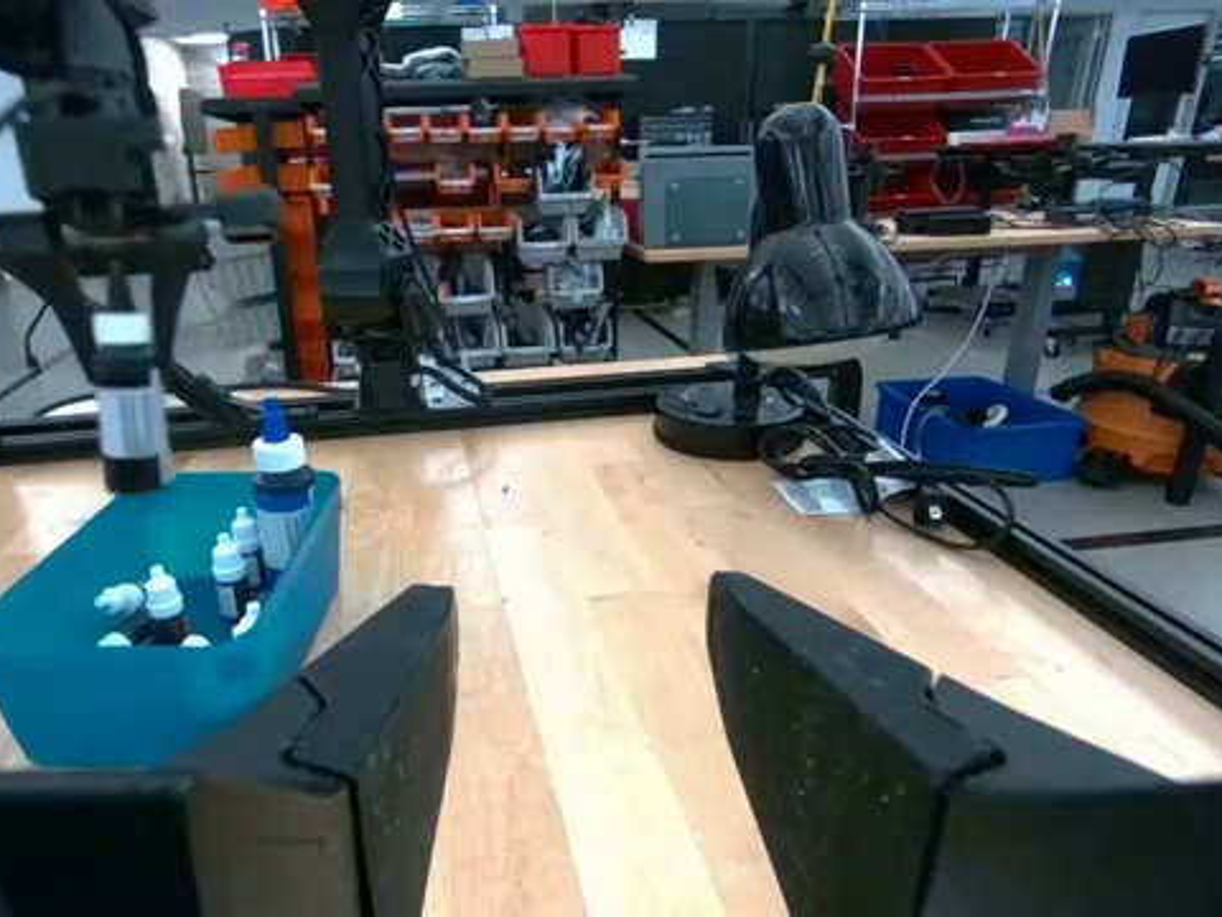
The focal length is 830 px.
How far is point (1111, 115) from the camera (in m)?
3.553
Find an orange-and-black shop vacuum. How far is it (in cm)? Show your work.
Location: (1172, 393)
Edges: (1155, 294), (1191, 492)
Apparent size = sqrt((1191 - 1155)^2 + (492 - 294)^2) = 201 px
Real size: about 55.7 cm
Distance = focal length * real size / apparent size = 830 * 55.7 / 201 = 230.0 cm
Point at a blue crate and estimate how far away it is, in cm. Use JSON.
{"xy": [108, 709], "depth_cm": 33.7}
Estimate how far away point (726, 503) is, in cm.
59.2
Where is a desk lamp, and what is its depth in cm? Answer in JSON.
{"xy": [821, 296], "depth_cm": 52.8}
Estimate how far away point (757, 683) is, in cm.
8.9
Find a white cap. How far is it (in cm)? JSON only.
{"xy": [164, 602], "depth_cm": 39.9}
